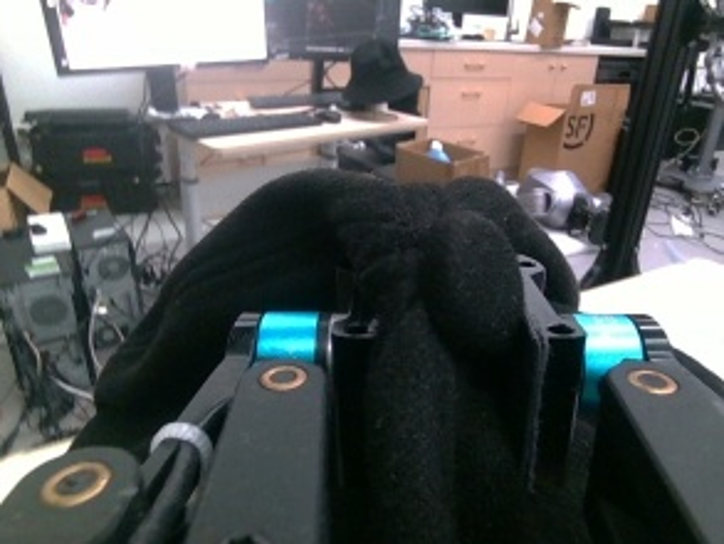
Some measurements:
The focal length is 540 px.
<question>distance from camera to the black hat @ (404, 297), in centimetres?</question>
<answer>Maybe 8.8 centimetres.</answer>
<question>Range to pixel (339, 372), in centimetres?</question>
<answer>Pixel (339, 372) sits about 8.5 centimetres away.</answer>
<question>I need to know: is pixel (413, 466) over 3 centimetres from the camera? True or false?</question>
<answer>true</answer>
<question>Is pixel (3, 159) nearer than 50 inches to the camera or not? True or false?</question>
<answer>false</answer>
